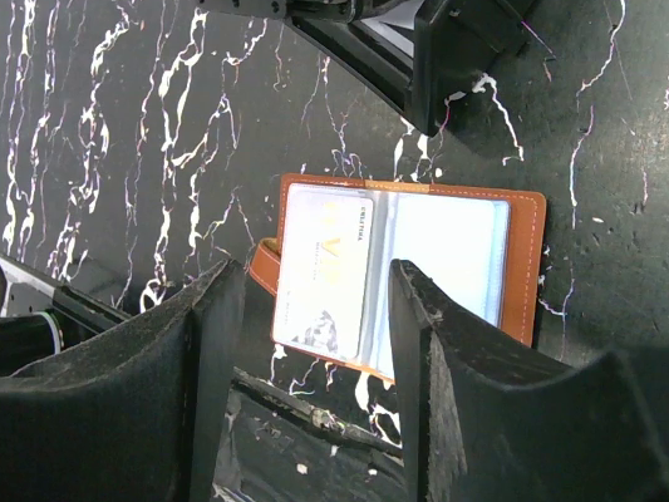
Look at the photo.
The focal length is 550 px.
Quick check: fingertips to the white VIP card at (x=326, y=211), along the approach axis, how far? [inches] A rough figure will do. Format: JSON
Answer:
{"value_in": 4}
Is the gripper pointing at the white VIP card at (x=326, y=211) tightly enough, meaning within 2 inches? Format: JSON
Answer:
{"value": false}
